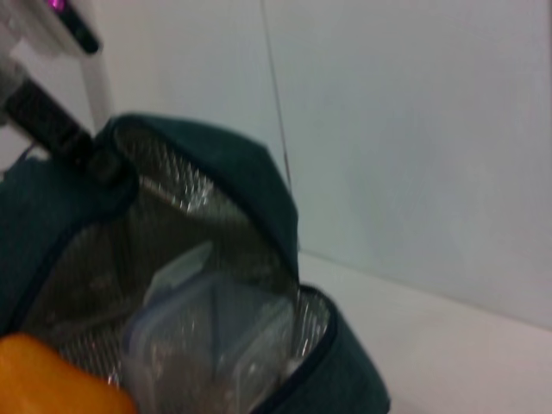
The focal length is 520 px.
Could you tell me how far apart the surface at column 94, row 217 and the surface at column 380, row 78 really are? No need to be exact.
35 cm
Which is farther away in this picture, the surface at column 380, row 78 or the surface at column 206, row 210?
the surface at column 380, row 78
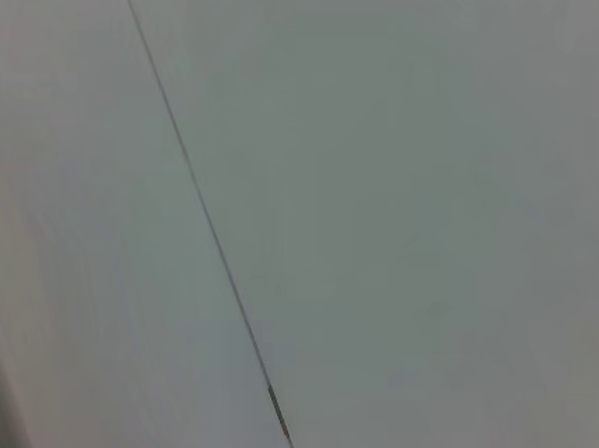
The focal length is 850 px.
Could you tell me how far apart the surface at column 512, row 104 and the surface at column 570, row 30 really are? No need to be exact.
4 cm
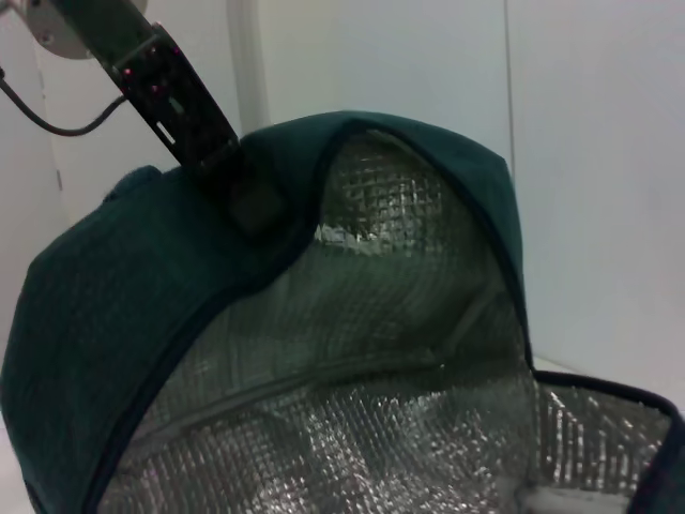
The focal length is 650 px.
Could you tell me how far apart the surface at column 282, row 72 and the surface at column 564, row 335 really are? No need to be exact.
72 cm
